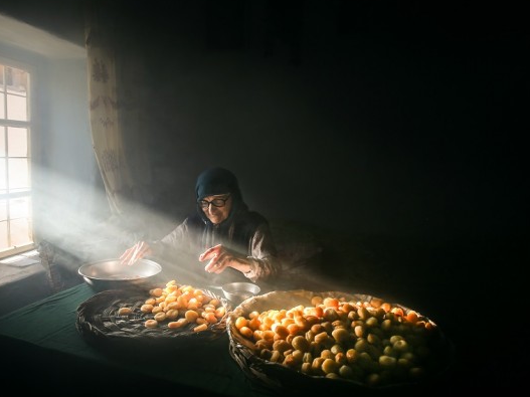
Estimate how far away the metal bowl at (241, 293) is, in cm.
195.2
